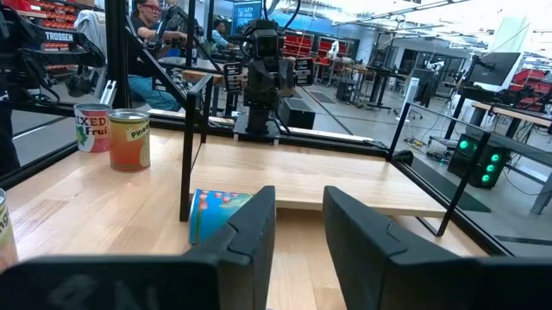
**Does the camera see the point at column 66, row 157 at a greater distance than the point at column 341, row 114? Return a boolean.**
false

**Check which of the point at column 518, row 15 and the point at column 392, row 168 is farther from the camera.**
the point at column 518, row 15

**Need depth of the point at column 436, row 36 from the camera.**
3.9 m

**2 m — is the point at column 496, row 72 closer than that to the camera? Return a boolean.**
false

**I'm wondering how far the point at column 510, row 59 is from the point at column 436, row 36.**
1.1 m

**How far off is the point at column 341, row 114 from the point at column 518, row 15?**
2.3 m

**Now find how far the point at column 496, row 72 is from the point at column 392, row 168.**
3.4 m

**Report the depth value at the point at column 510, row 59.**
2.9 m

